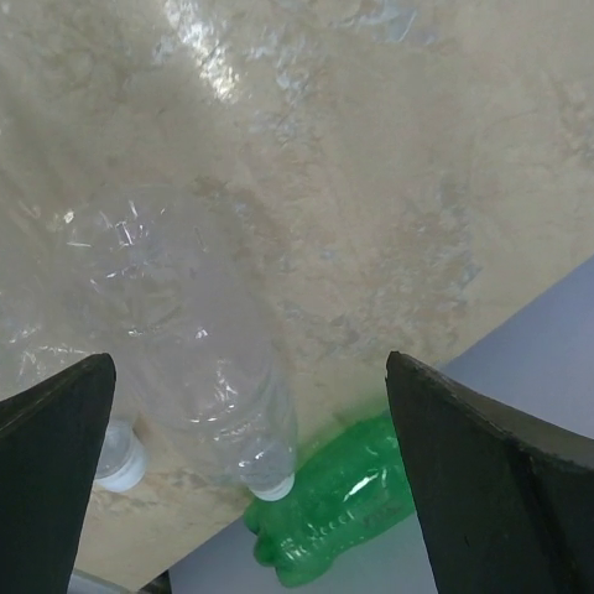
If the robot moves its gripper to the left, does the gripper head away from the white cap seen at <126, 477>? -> no
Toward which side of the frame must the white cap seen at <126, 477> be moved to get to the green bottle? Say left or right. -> right
